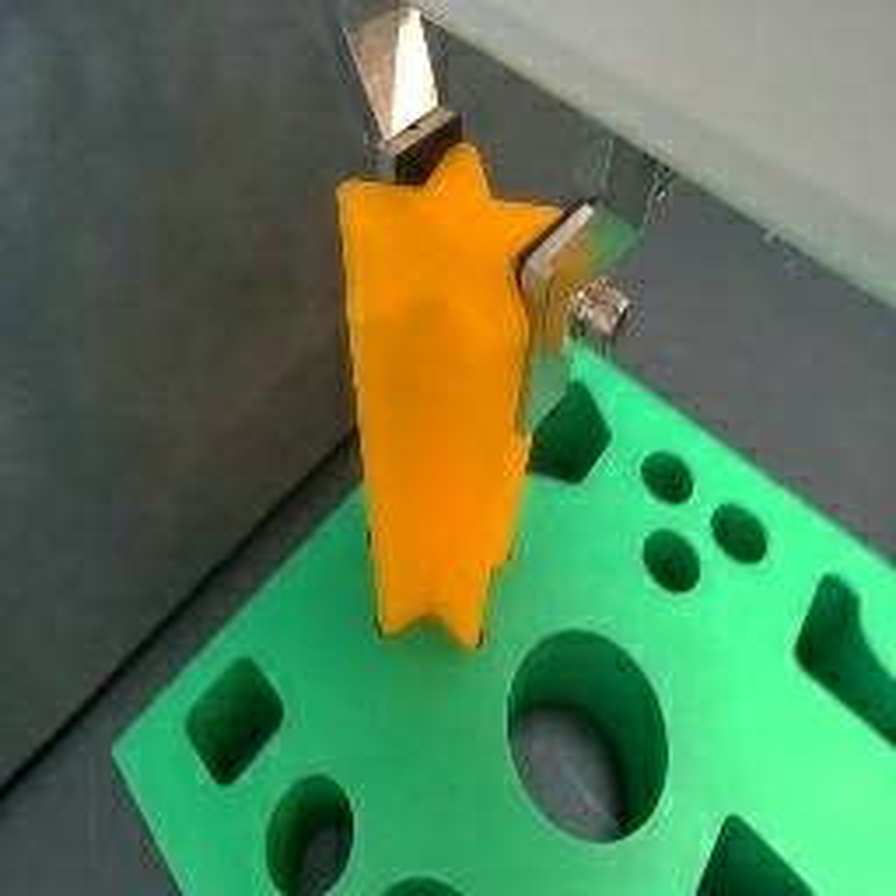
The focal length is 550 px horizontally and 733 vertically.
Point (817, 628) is 2.5cm above the table.
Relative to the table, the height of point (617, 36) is 20.5cm.
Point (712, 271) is 0.0cm above the table.
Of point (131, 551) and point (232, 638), point (131, 551) is lower.
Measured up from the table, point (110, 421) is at 5.4cm.
